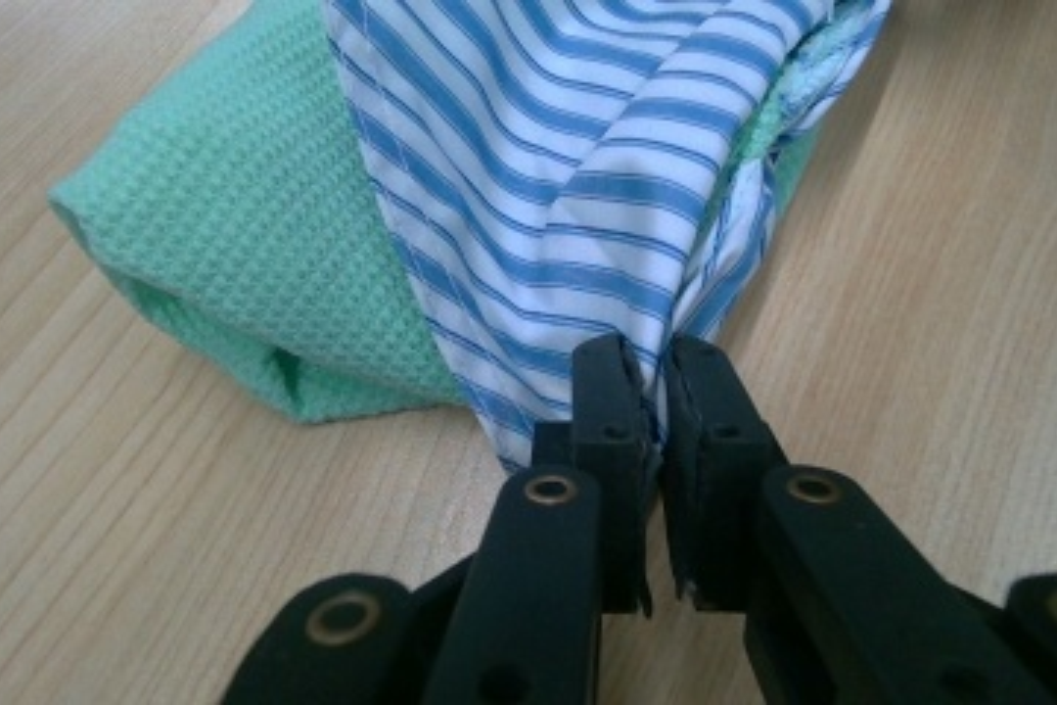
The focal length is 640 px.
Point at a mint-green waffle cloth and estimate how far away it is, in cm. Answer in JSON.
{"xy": [215, 207], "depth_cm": 10.2}
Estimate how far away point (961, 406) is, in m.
0.115
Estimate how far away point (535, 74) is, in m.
0.126
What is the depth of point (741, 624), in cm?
10.5
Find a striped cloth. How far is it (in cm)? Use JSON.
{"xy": [550, 113], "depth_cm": 12.4}
